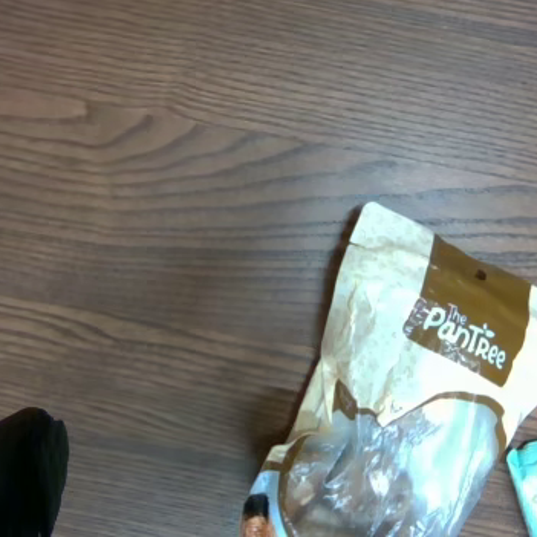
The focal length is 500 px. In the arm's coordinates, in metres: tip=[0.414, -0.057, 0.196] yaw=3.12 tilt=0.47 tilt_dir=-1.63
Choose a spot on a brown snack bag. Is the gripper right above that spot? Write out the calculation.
Brown snack bag: pixel (452, 343)
Going straight down, the gripper lands at: (286, 325)
Offset right in the image: about 0.086 m
Offset up in the image: about -0.004 m
Image right, in the arm's axes = (cos(yaw), sin(yaw)) = (cos(3.12), sin(3.12)) = (-1.000, 0.022)
Image up, in the arm's axes = (-sin(yaw), cos(yaw)) = (-0.022, -1.000)
Move = offset right * image right + offset up * image up = 0.086 * (-1.000, 0.022) + (-0.004) * (-0.022, -1.000) = (-0.086, 0.006) m
Target = tip + move = (0.414, -0.057) + (-0.086, 0.006) = (0.328, -0.051) m
Distance to move = sqrt((-0.086)^2 + 0.006^2) = 0.086 m
Lined up (within 0.02 m)? 0.086 >= 0.02, so no
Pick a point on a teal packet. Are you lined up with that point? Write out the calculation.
Teal packet: pixel (523, 459)
Going straight down, the gripper lands at: (286, 325)
Offset right in the image: about 0.143 m
Offset up in the image: about -0.079 m
Image right, in the arm's axes = (cos(yaw), sin(yaw)) = (cos(3.12), sin(3.12)) = (-1.000, 0.022)
Image up, in the arm's axes = (-sin(yaw), cos(yaw)) = (-0.022, -1.000)
Move = offset right * image right + offset up * image up = 0.143 * (-1.000, 0.022) + (-0.079) * (-0.022, -1.000) = (-0.141, 0.082) m
Target = tip + move = (0.414, -0.057) + (-0.141, 0.082) = (0.273, 0.025) m
Distance to move = sqrt((-0.141)^2 + 0.082^2) = 0.163 m
Lined up (within 0.02 m)? 0.163 >= 0.02, so no
